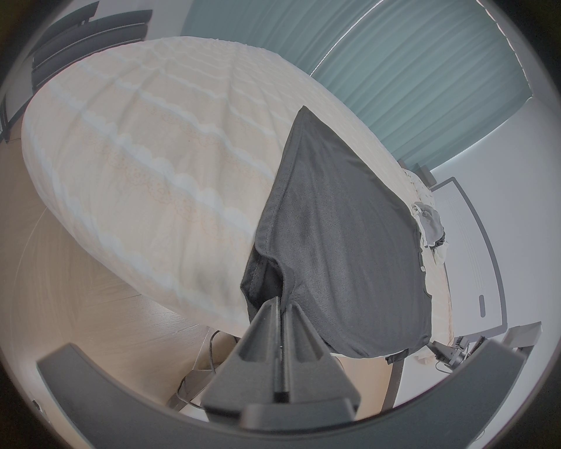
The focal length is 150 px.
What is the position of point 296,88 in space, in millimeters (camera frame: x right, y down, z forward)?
(57, -476, 418)

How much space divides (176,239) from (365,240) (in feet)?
0.87

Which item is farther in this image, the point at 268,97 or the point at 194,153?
the point at 268,97

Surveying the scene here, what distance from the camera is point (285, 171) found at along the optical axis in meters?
0.18

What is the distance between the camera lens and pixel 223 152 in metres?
0.15

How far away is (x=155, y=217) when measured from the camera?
0.313 feet

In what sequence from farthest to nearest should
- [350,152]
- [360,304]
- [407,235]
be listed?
[407,235] > [350,152] > [360,304]

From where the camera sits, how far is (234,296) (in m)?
0.11

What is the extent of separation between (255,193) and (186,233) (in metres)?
0.08

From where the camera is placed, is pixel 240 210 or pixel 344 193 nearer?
pixel 240 210

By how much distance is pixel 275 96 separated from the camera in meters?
0.29

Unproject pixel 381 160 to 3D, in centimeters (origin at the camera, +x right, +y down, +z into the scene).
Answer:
(51.3, -32.8, 64.6)

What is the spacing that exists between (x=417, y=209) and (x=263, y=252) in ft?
2.92

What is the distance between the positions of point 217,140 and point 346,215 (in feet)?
0.68

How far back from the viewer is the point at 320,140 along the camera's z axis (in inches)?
10.95

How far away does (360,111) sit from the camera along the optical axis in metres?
1.19

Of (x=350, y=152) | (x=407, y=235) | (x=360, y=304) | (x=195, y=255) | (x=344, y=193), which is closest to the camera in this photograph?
(x=195, y=255)

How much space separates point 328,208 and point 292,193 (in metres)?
0.06

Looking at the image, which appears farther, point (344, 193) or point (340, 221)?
point (344, 193)

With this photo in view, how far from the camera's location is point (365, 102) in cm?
110.3

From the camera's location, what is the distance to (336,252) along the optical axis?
18.6 cm

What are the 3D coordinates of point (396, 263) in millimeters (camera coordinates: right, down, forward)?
(260, 87, 286)

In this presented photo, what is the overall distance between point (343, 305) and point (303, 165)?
194mm
